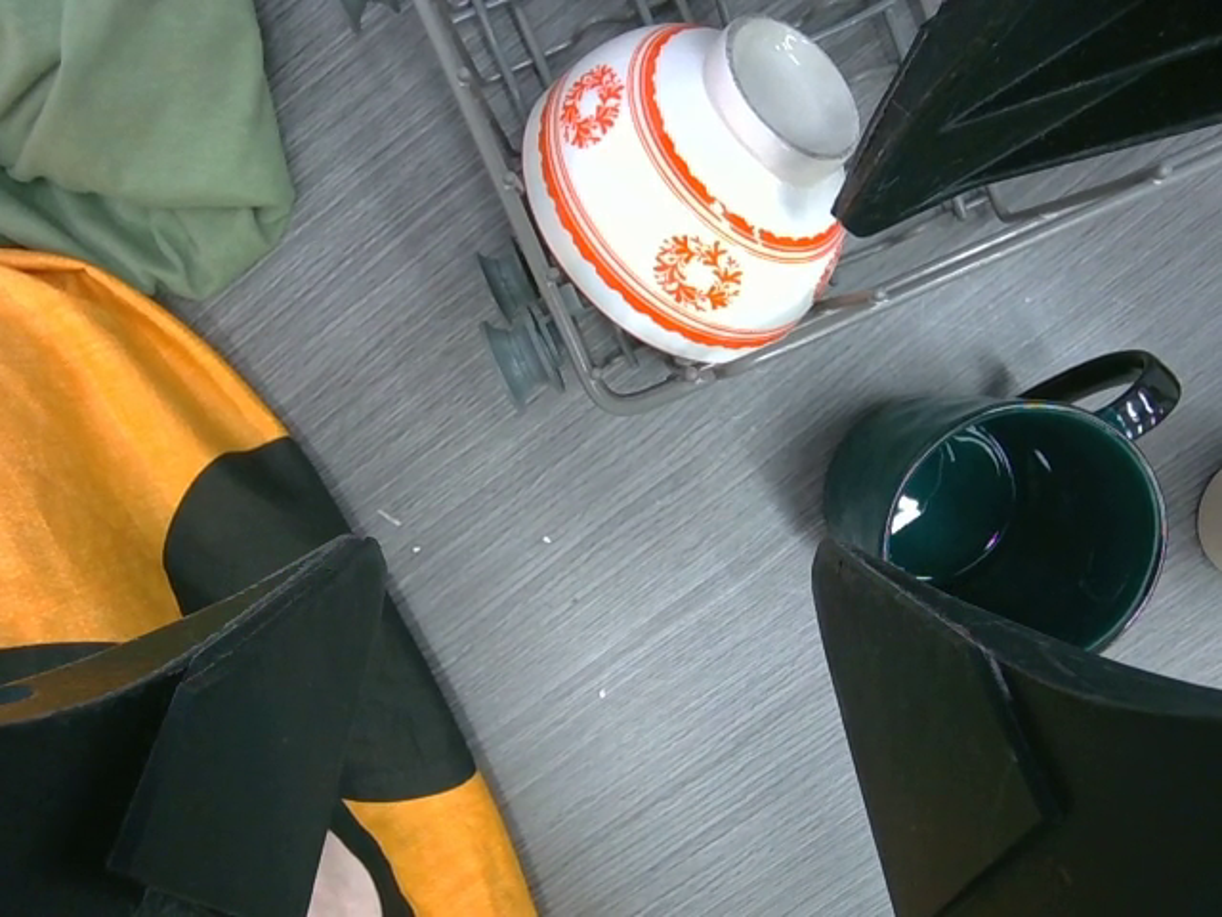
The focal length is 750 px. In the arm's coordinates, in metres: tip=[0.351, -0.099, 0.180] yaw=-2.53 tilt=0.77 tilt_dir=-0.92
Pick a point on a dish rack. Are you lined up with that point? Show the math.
Dish rack: at (548, 335)
Spot straight below the gripper: (615, 465)
Offset right in the picture: about -0.018 m
Offset up in the picture: about 0.048 m
Picture right, in the arm's axes = (cos(yaw), sin(yaw)) = (cos(-2.53), sin(-2.53)) = (-0.819, -0.574)
Picture up, in the arm's axes = (-sin(yaw), cos(yaw)) = (0.574, -0.819)
Move = offset right * picture right + offset up * picture up = -0.018 * (-0.819, -0.574) + 0.048 * (0.574, -0.819) = (0.042, -0.029) m
Goal = tip + move = (0.351, -0.099) + (0.042, -0.029) = (0.393, -0.128) m
Distance to move = sqrt(0.042^2 + (-0.029)^2) = 0.051 m
Lined up (within 0.02 m)? 0.051 >= 0.02, so no
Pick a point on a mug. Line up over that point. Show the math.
Mug: at (1020, 505)
Spot straight below the gripper: (615, 465)
Offset right in the picture: about 0.163 m
Offset up in the picture: about -0.014 m
Picture right, in the arm's axes = (cos(yaw), sin(yaw)) = (cos(-2.53), sin(-2.53)) = (-0.819, -0.574)
Picture up, in the arm's axes = (-sin(yaw), cos(yaw)) = (0.574, -0.819)
Move = offset right * picture right + offset up * picture up = 0.163 * (-0.819, -0.574) + (-0.014) * (0.574, -0.819) = (-0.142, -0.082) m
Goal = tip + move = (0.351, -0.099) + (-0.142, -0.082) = (0.209, -0.181) m
Distance to move = sqrt((-0.142)^2 + (-0.082)^2) = 0.164 m
Lined up to begin with (within 0.02 m)? 0.164 >= 0.02, so no
